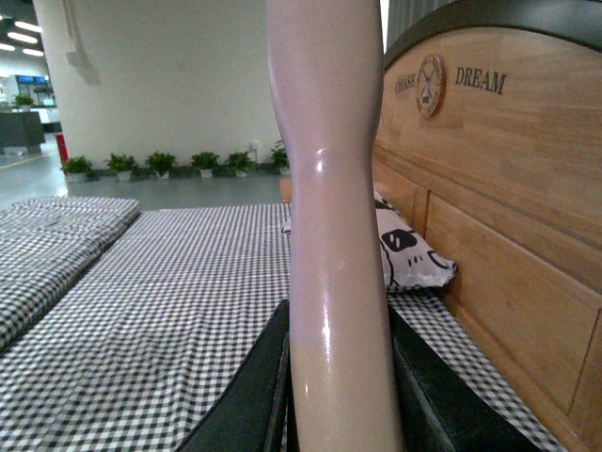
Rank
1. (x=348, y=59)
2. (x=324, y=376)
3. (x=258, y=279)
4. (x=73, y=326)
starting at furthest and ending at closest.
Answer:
(x=258, y=279)
(x=73, y=326)
(x=348, y=59)
(x=324, y=376)

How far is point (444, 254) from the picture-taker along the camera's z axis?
0.915 meters

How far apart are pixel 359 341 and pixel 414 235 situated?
2.996 ft

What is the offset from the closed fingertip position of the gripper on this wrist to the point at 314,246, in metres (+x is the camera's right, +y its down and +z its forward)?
(-0.005, -0.019, -0.009)

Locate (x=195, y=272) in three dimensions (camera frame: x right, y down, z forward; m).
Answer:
(-0.310, 0.124, 1.096)

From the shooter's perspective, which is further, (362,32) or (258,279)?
(258,279)

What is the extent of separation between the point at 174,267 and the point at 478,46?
96.4cm

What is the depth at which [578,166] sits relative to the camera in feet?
1.720

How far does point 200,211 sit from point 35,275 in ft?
2.514

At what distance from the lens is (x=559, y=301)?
0.563m

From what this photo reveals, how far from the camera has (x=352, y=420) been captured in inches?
2.88

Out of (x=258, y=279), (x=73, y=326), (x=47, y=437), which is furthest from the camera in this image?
(x=258, y=279)

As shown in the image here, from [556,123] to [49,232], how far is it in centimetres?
142.1

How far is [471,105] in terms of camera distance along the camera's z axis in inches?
30.53

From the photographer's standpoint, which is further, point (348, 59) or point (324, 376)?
point (348, 59)

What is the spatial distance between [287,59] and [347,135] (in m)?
0.030

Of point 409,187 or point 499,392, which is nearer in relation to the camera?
point 499,392

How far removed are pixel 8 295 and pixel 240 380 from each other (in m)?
1.038

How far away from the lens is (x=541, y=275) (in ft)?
1.959

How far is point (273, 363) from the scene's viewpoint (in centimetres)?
7.9

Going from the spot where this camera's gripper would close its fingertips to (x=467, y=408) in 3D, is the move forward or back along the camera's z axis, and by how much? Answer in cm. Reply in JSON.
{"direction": "back", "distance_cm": 3.7}

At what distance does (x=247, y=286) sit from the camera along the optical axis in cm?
101.6

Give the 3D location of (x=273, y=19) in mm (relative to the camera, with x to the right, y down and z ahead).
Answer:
(-9, -65, 115)

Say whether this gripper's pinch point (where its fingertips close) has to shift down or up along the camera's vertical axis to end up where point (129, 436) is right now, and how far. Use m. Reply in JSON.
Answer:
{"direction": "down", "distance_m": 0.297}

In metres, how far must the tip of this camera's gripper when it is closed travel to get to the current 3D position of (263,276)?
0.979

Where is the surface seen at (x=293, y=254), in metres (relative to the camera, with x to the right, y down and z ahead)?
(-0.002, 0.006, 0.095)

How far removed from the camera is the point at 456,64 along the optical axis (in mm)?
823
